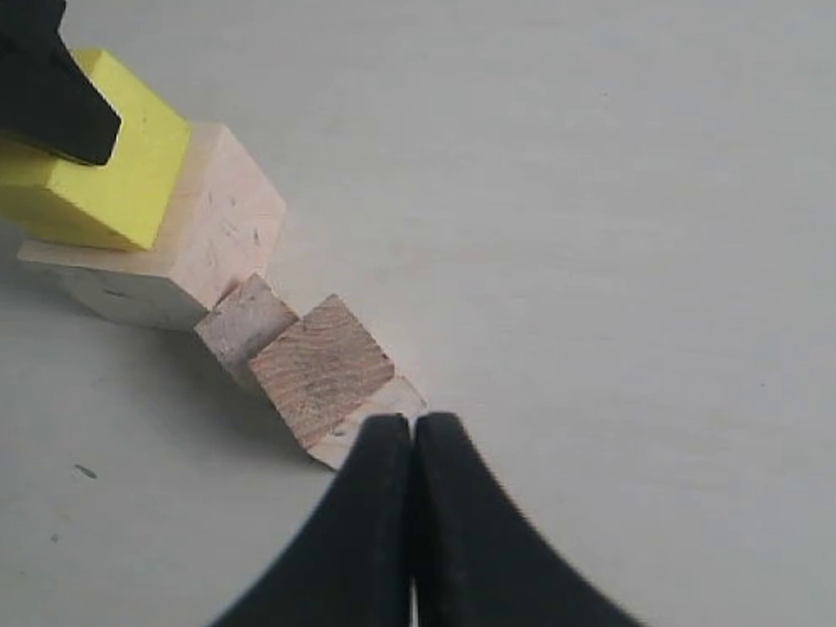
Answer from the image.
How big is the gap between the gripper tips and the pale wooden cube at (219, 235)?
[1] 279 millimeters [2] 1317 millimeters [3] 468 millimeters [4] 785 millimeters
[1] 279 millimeters
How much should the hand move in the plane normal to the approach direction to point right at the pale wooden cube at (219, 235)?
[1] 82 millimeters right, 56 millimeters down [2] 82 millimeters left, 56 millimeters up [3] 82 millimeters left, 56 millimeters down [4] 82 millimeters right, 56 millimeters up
[3] 82 millimeters left, 56 millimeters down
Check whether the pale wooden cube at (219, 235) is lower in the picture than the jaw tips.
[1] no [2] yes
[1] no
